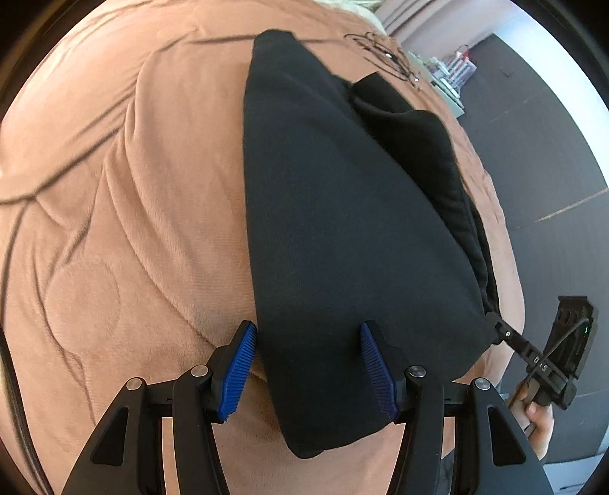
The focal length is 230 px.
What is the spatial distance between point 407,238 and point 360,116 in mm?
140

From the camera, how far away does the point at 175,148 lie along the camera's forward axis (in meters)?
0.130

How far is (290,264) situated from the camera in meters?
0.123

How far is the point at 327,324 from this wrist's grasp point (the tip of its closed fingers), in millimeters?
16

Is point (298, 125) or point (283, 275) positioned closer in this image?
point (283, 275)

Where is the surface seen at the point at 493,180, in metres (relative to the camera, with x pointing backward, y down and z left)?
(-1.031, -0.521, -1.179)

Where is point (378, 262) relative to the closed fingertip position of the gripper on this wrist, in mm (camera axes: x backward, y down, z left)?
(-14, -35, -48)

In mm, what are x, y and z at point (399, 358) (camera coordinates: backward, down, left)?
(-81, 37, -37)

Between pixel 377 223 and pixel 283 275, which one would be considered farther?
pixel 377 223

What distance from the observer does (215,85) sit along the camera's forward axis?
16.0 cm

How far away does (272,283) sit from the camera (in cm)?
12.1

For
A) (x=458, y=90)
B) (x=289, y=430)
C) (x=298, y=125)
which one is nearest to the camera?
(x=289, y=430)

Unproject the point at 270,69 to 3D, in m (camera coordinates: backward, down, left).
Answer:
(-0.165, -0.188, 0.033)

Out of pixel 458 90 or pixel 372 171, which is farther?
pixel 458 90

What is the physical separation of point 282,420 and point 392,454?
5.30 inches

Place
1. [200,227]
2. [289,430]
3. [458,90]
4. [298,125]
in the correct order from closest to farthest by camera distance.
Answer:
1. [289,430]
2. [200,227]
3. [298,125]
4. [458,90]

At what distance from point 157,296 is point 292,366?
82mm

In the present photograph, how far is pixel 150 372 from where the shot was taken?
0.093 metres

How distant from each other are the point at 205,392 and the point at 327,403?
0.073 meters

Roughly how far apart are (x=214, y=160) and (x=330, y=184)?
0.270ft

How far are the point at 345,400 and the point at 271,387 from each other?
0.042 meters

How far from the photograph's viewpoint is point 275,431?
0.377 ft

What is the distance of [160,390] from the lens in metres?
0.063

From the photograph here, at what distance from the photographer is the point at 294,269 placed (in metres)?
0.123

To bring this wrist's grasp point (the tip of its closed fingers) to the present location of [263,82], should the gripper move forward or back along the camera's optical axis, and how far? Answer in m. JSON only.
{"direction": "forward", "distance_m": 0.029}

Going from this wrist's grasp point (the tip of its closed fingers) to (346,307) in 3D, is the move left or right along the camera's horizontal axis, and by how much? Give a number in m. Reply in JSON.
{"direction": "right", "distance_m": 0.023}

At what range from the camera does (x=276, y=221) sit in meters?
0.128
